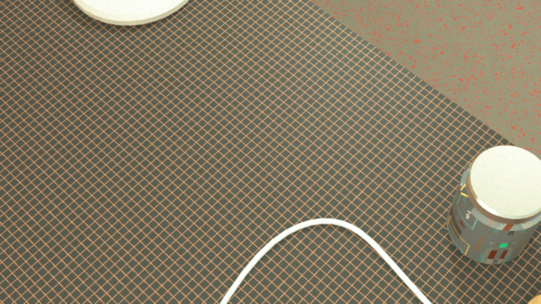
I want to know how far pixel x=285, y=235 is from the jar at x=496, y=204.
20.5 centimetres.

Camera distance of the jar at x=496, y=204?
68.1 centimetres.

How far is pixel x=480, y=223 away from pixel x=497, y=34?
113.6 centimetres.

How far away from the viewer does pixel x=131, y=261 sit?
77.5 centimetres.

